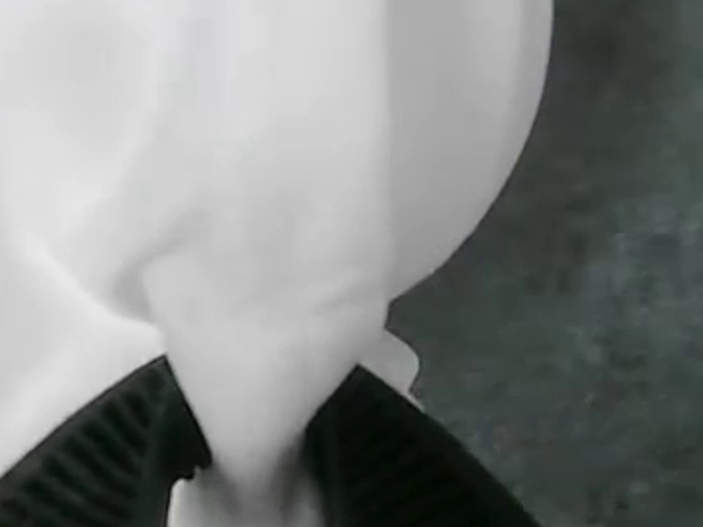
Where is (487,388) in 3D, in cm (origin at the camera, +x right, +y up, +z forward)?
(2.7, -2.5, 17.4)

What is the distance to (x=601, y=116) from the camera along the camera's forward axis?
159mm

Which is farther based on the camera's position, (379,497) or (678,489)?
(678,489)

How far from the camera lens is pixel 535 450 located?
177 millimetres

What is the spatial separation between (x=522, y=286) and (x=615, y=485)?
4.7 cm

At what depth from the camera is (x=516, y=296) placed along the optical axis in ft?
0.55

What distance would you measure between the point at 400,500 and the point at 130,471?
3.2 centimetres

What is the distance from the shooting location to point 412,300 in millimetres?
172

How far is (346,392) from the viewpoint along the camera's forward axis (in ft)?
0.39

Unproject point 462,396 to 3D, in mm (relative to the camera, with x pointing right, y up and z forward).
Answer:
(22, -27, 174)

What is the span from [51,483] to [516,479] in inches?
4.19

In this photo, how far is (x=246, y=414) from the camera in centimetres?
12.2

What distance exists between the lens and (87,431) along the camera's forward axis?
10.9 centimetres

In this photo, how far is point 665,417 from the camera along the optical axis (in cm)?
17.5

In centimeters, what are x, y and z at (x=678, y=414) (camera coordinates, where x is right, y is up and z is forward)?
(6.5, -3.0, 17.5)

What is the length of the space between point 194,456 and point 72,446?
19 mm

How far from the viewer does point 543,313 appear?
0.555 ft

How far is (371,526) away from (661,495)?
10.6 cm
